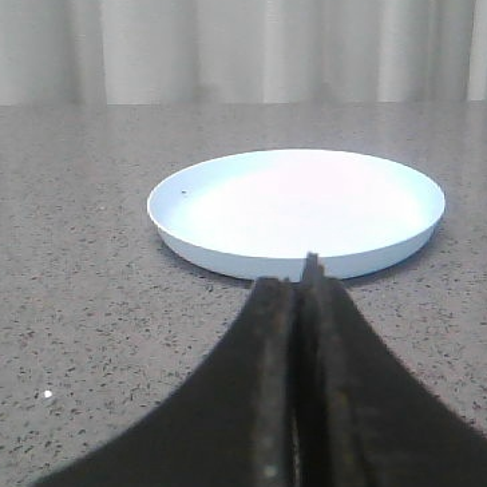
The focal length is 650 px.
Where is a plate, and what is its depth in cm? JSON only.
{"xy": [297, 209], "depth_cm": 44.4}
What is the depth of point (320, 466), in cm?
8.4
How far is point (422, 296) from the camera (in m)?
0.33
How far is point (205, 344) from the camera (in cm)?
29.2
